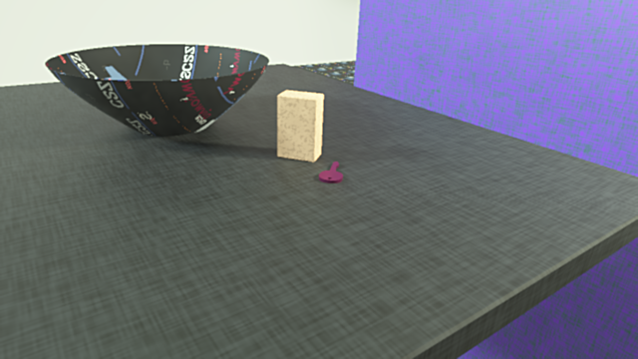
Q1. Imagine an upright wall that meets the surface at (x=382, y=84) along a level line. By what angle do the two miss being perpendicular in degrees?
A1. 90

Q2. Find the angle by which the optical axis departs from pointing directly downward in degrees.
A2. 65

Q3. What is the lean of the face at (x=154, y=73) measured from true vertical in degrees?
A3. 44

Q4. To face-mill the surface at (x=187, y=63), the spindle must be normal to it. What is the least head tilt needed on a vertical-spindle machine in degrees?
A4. 50

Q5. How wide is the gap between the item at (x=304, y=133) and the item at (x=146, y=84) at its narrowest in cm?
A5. 4.7

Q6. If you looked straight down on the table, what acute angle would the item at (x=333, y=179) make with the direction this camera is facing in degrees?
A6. 10

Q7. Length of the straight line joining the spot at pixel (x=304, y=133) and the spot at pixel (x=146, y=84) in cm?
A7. 16.3

